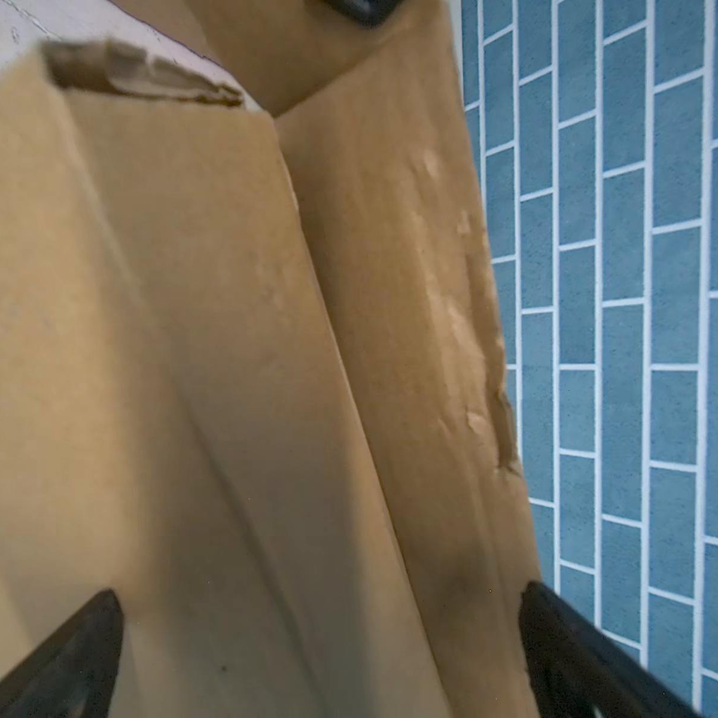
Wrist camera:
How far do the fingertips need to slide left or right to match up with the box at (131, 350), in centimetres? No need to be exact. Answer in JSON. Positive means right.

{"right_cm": -3}

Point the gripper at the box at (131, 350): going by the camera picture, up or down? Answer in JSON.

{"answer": "up"}

